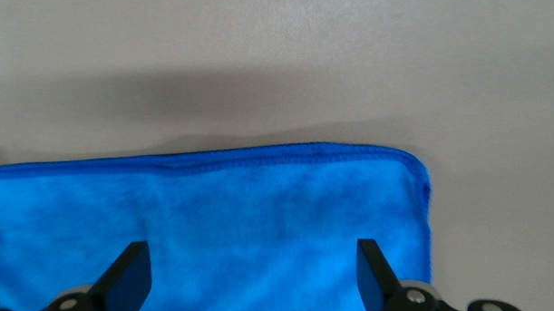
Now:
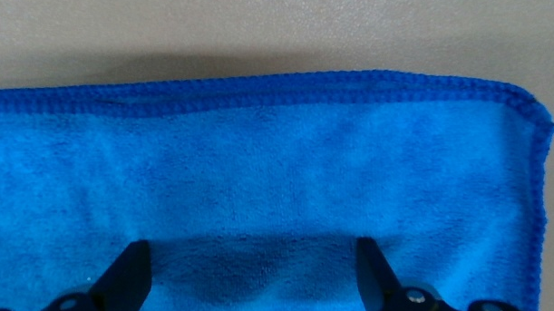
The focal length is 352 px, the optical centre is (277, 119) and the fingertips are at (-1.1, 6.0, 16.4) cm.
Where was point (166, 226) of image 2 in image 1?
[196, 242]
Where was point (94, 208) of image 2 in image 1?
[150, 231]
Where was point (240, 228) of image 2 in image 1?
[243, 241]
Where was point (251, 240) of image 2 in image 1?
[250, 249]
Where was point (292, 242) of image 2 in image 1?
[276, 249]
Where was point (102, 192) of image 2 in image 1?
[155, 221]
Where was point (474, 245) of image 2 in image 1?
[392, 248]
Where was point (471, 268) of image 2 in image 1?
[392, 263]
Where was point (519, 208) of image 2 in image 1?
[418, 224]
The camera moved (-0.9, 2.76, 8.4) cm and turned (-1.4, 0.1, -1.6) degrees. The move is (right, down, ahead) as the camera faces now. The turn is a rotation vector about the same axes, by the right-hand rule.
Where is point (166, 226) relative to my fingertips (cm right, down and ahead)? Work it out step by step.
Match in image 1: (196, 242)
Lens distortion: small
Corrected for the turn = (196, 242) rotated by (1.4, -0.1, 1.6) degrees = (193, 230)
Shift in x = 193 - 166 = 27 px
Pixels from centre = 193 - 277 = -84 px
Depth = (focal length × move right - pixels from centre × move ahead) / shift = (352 × (-0.9) - (-84) × 8.4) / 27 = (-316.8 - (-705.6)) / 27 = 388.8 / 27 = 14.4 cm
Right of the camera = (x - centre x) × depth / focal length = (166 - 277) × 14.4 / 352 = -4.5 cm
Down from the camera = (y - centre y) × depth / focal length = (226 - 119) × 14.4 / 352 = 4.4 cm
Offset = (right, down, depth) - fingertips = (-4.5, 4.4, 14.4) - (-1.1, 6.0, 16.4) = (-3.4, -1.6, -2.0) cm
If I closed now, would that point be between the fingertips? no
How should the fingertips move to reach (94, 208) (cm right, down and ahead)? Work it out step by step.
Match in image 1: (150, 231)
Lens distortion: small
Corrected for the turn = (150, 231) rotated by (1.4, -0.1, 1.6) degrees = (147, 218)
Shift in x = 147 - 94 = 53 px
Pixels from centre = 147 - 277 = -130 px
Depth = (focal length × move right - pixels from centre × move ahead) / shift = (352 × (-0.9) - (-130) × 8.4) / 53 = (-316.8 - (-1092)) / 53 = 775.2 / 53 = 14.6 cm
Right of the camera = (x - centre x) × depth / focal length = (94 - 277) × 14.6 / 352 = -7.6 cm
Down from the camera = (y - centre y) × depth / focal length = (208 - 119) × 14.6 / 352 = 3.7 cm
Offset = (right, down, depth) - fingertips = (-7.6, 3.7, 14.6) - (-1.1, 6.0, 16.4) = (-6.5, -2.3, -1.8) cm
If I closed now, would that point be between the fingertips? no
